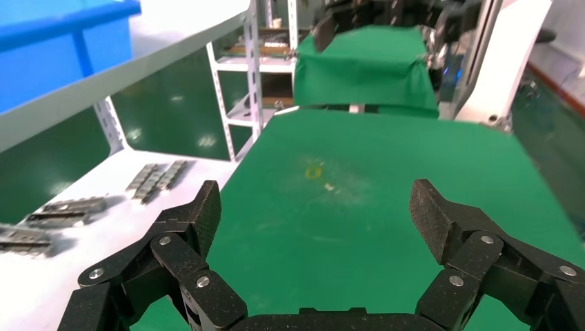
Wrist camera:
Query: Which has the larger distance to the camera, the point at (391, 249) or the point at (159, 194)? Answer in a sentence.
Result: The point at (159, 194) is more distant.
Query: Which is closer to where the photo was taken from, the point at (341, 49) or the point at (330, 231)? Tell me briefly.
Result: Going with the point at (330, 231).
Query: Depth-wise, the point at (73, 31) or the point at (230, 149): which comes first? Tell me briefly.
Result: The point at (73, 31).
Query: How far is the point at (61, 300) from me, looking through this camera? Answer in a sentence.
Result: That's 50 centimeters.
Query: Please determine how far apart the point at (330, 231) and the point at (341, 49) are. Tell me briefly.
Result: Estimated: 111 centimeters.
